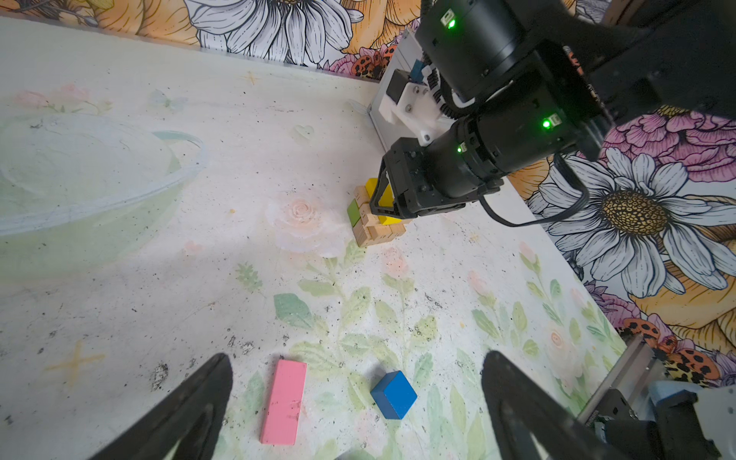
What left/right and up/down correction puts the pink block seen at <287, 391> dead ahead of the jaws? Left 6.4 cm / down 15.2 cm
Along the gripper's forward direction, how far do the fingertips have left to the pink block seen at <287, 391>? 8.8 cm
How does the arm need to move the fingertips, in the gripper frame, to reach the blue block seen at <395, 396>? Right 3.8 cm / down 17.8 cm / forward 9.7 cm
